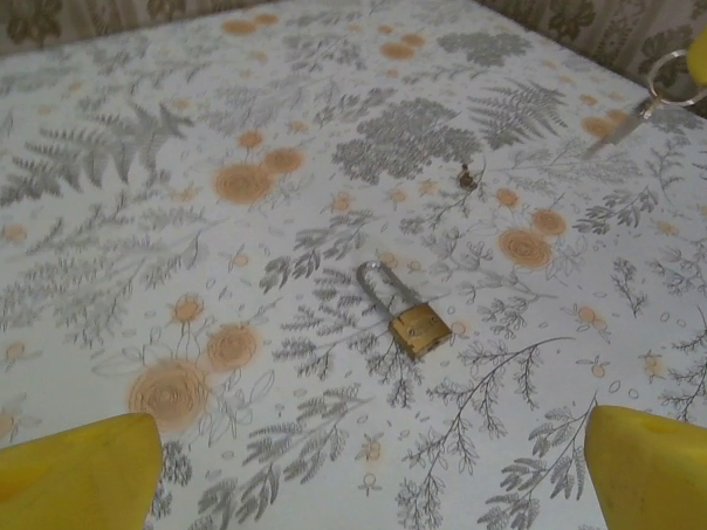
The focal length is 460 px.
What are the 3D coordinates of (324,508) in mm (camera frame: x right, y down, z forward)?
(-14, 115, 215)

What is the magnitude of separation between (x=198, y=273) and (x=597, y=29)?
0.61 metres

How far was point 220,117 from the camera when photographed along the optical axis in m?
0.40

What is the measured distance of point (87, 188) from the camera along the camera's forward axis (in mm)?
332

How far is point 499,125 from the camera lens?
44.5cm

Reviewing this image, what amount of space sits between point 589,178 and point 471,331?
218 millimetres

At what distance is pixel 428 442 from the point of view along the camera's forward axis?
0.787ft

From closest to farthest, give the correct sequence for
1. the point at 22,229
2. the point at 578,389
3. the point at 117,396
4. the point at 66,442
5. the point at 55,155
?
1. the point at 66,442
2. the point at 117,396
3. the point at 578,389
4. the point at 22,229
5. the point at 55,155

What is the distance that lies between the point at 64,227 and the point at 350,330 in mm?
204

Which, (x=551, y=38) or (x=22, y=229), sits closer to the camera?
(x=22, y=229)

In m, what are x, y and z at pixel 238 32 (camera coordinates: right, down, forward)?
(-0.129, -0.261, 0.510)

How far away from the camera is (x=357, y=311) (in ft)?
0.94

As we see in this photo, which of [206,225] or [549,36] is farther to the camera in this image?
[549,36]

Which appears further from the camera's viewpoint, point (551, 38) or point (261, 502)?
point (551, 38)

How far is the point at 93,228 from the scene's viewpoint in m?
0.31

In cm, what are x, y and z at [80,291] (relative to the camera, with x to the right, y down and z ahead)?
(-16.5, 1.6, 27.6)

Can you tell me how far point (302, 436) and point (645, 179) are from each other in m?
0.39

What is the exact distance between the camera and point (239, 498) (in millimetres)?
214

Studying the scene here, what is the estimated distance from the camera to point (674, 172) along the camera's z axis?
1.401 feet

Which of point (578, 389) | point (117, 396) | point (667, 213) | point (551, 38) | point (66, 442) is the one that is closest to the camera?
point (66, 442)

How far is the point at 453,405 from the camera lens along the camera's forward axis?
0.834 ft

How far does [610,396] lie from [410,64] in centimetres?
39.5

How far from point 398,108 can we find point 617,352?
0.29 metres
